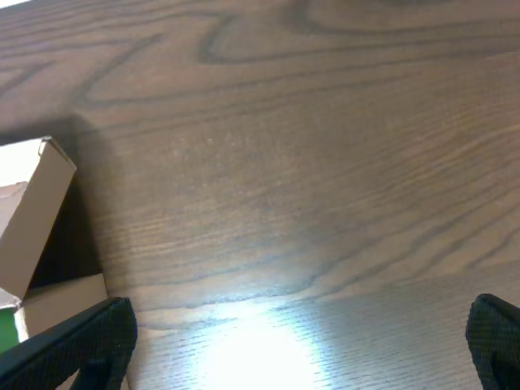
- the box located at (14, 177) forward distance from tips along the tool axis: 21.8cm
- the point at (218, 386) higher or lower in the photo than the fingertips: lower
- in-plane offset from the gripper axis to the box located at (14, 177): left by 25.8cm, down by 4.6cm
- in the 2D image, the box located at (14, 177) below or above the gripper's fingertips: above
